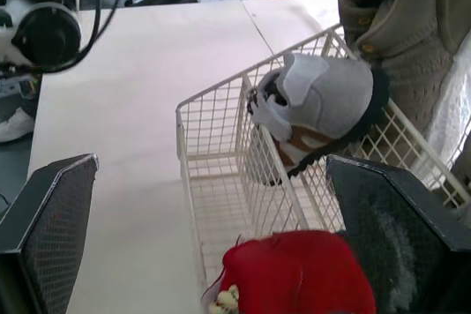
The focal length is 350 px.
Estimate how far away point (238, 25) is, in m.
0.647
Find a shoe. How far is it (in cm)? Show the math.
Position in the image: (317, 103)
Endpoints: (269, 131), (368, 66)
Size in pixels = √((368 − 269)² + (131 − 66)²) = 118 px
True size ≈ 7.6 cm
Distance from the camera = focal length × true size / size in pixels = 350 × 7.6 / 118 = 22.5 cm
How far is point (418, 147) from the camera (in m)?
0.233
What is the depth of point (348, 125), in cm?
21.6
